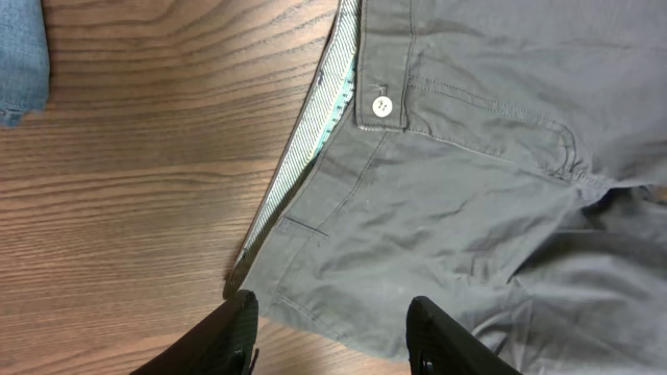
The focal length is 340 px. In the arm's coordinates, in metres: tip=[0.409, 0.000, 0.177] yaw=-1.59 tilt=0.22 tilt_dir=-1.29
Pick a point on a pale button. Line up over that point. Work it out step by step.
Pale button: at (383, 102)
Going straight down, the gripper lands at: (283, 142)
Gap right in the image ≈ 0.076 m
Gap up in the image ≈ 0.029 m
Image right, in the arm's axes = (cos(yaw), sin(yaw)) = (cos(-1.59), sin(-1.59)) = (-0.019, -1.000)
Image up, in the arm's axes = (-sin(yaw), cos(yaw)) = (1.000, -0.019)
Move = gap right × image right + gap up × image up = 0.076 × (-0.019, -1.000) + 0.029 × (1.000, -0.019) = (0.028, -0.077) m
Goal = tip + move = (0.409, 0.000) + (0.028, -0.077) = (0.437, -0.077) m
Length of the move = √(0.028² + (-0.077)²) = 0.082 m
Lined up before moving (within 0.02 m)? 0.082 ≥ 0.02, so no
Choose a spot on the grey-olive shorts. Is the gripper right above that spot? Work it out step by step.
Grey-olive shorts: at (448, 209)
Going straight down, the gripper lands at: (283, 142)
Gap right in the image ≈ 0.144 m
Gap up in the image ≈ -0.067 m
Image right, in the arm's axes = (cos(yaw), sin(yaw)) = (cos(-1.59), sin(-1.59)) = (-0.019, -1.000)
Image up, in the arm's axes = (-sin(yaw), cos(yaw)) = (1.000, -0.019)
Move = gap right × image right + gap up × image up = 0.144 × (-0.019, -1.000) + (-0.067) × (1.000, -0.019) = (-0.070, -0.143) m
Goal = tip + move = (0.409, 0.000) + (-0.070, -0.143) = (0.339, -0.143) m
Length of the move = √((-0.070)² + (-0.143)²) = 0.159 m
Lined up (within 0.02 m)? 0.159 ≥ 0.02, so no
